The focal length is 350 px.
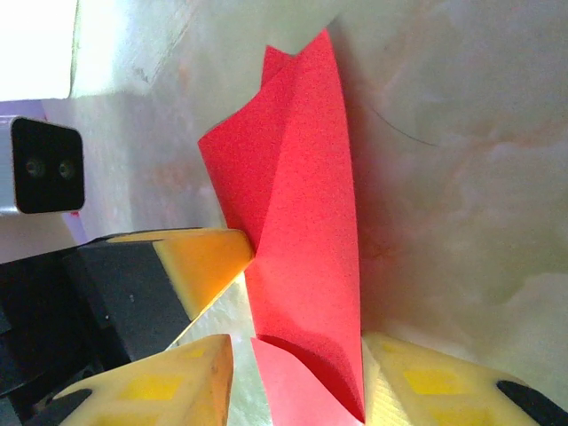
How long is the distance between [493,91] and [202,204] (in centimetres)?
15.1

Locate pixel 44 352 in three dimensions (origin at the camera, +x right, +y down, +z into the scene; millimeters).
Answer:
(-92, 53, 130)

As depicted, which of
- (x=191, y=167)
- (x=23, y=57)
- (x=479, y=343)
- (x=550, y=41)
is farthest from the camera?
(x=23, y=57)

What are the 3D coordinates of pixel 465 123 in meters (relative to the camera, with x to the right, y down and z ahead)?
(0.039, -0.020, 0.075)

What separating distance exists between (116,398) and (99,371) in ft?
0.35

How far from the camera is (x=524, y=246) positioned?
7.2 centimetres

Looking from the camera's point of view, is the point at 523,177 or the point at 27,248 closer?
the point at 523,177

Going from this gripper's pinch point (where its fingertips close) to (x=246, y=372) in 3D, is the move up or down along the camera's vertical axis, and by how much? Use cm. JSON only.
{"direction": "down", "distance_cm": 6.1}

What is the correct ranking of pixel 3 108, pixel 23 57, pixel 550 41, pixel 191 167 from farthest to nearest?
1. pixel 3 108
2. pixel 23 57
3. pixel 191 167
4. pixel 550 41

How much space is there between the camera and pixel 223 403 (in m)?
0.08

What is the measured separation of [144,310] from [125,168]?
7.45 inches

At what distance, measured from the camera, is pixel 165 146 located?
21.0 centimetres

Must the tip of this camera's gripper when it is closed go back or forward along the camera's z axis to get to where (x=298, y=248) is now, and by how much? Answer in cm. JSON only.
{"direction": "forward", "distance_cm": 3.5}

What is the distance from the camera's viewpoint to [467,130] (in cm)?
7.5

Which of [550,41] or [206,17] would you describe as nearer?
[550,41]

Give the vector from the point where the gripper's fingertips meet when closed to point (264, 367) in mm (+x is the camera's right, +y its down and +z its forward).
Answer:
(-13, 40, 78)

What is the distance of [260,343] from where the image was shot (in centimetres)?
16.7

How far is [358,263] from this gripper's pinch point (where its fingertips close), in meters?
0.04

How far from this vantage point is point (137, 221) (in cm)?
30.8

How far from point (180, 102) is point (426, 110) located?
0.14 metres

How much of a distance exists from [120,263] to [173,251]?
2.3 cm

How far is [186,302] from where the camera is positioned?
13.5 centimetres

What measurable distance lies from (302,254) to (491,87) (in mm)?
79

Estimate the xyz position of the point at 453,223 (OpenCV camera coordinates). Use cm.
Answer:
(4.0, 0.2, 8.3)

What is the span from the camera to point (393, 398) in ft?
0.20

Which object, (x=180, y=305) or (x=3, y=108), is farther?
(x=3, y=108)

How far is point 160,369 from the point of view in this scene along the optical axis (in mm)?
72
